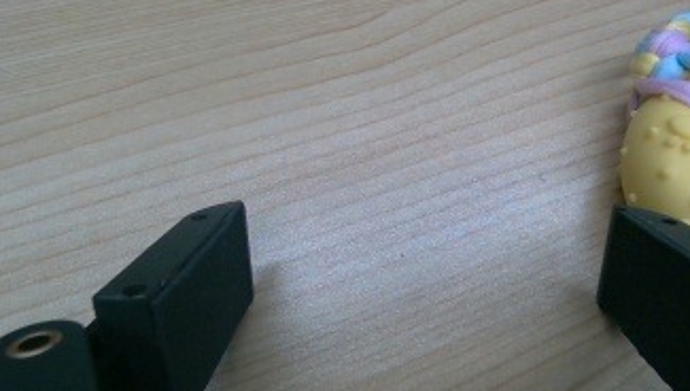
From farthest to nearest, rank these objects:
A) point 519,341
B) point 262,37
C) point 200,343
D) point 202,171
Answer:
point 262,37 > point 202,171 > point 519,341 > point 200,343

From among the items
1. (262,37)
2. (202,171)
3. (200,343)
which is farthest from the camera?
(262,37)

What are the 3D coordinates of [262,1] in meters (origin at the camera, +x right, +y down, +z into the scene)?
(-0.026, -0.063, 0.152)

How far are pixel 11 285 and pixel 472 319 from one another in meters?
0.103

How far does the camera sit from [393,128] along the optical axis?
0.405ft

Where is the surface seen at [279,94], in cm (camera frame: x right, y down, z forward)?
(-1.8, -2.8, 13.2)

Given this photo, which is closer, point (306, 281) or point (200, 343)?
point (200, 343)

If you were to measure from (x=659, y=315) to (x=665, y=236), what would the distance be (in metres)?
0.013

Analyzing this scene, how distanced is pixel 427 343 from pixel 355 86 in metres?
0.073

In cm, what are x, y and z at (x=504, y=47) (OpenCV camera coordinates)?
(4.8, -4.5, 13.6)

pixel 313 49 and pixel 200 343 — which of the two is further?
pixel 313 49

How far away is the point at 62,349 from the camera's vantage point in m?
0.059

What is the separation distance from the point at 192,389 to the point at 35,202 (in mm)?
78

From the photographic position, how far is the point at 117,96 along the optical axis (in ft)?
0.443

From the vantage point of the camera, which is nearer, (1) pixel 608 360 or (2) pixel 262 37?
(1) pixel 608 360

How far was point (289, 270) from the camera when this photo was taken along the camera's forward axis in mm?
106

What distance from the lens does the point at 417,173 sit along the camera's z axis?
0.116 m

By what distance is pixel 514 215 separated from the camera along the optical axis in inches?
4.28

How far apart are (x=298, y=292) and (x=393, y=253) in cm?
2.3

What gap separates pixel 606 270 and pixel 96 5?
0.544 feet

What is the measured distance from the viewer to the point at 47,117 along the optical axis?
13.3 cm

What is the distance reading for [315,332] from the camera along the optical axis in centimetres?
9.9

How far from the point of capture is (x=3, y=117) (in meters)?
0.134
